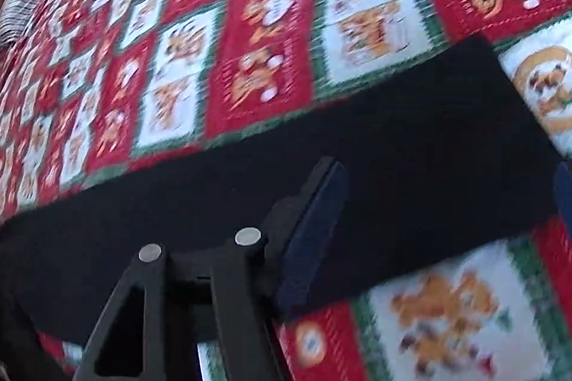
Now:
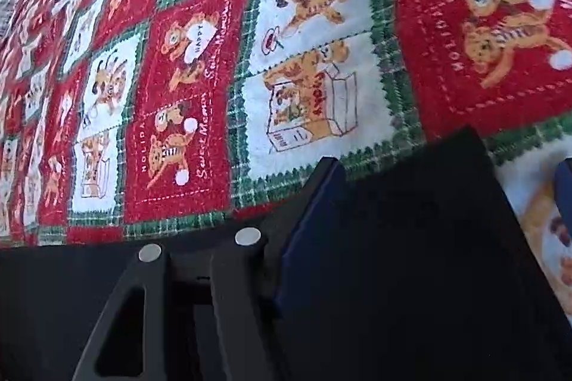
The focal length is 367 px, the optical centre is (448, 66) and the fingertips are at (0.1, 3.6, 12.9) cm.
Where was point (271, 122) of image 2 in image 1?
[346, 50]
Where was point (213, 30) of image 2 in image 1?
[290, 2]
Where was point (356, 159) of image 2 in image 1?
[407, 62]
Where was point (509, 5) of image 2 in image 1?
out of view
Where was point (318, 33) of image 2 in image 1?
out of view
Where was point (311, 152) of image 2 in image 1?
[377, 63]
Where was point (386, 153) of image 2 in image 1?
[427, 56]
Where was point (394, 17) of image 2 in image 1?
out of view
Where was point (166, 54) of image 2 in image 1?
[246, 20]
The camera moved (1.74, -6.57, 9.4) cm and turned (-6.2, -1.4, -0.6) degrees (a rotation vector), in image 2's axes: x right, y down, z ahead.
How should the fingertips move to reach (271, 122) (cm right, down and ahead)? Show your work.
Same point in image 1: (346, 50)
Lens distortion: large, but it mostly cancels out here
Corrected for the turn = (346, 50) rotated by (6.2, 1.4, 0.6) degrees = (355, 9)
Shift in y = 9 − 122 = -113 px
Pixels from centre = 9 − 66 = -57 px
Depth = (focal length × move down − pixels from centre × move ahead) ÷ shift = (367 × (-6.57) − (-57) × 9.4) ÷ (-113) = (-2411.19 − (-535.8)) ÷ (-113) = -1875.39 ÷ (-113) = 16.6 cm
Right of the camera ≈ -8.8 cm
Down from the camera ≈ 2.8 cm
From the fingertips = (right, down, depth) − fingertips = (-8.8, 2.8, 16.6) − (0.1, 3.6, 12.9) = (-8.9, -0.8, 3.7) cm
Is that point where the fingertips would close? no
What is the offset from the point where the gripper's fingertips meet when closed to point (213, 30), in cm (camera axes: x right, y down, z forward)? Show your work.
Same point in image 1: (290, 2)
Lens distortion: too large to triangulate
Depth by eye ≈ 19.2 cm
Right of the camera ≈ -14.4 cm
Down from the camera ≈ -2.2 cm
From the fingertips = (right, down, depth) − fingertips = (-14.4, -2.2, 19.2) − (0.1, 3.6, 12.9) = (-14.5, -5.8, 6.3) cm
Is that point where the fingertips would close? no
